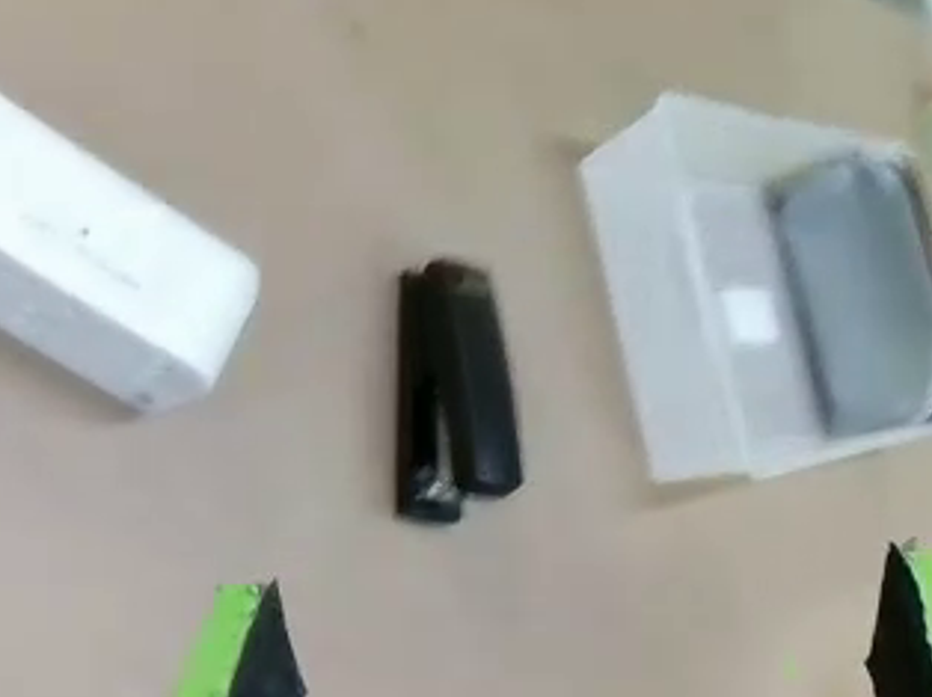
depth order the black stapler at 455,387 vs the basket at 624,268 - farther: basket
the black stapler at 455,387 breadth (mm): 52
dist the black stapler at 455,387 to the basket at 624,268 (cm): 17
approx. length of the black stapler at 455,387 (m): 0.12
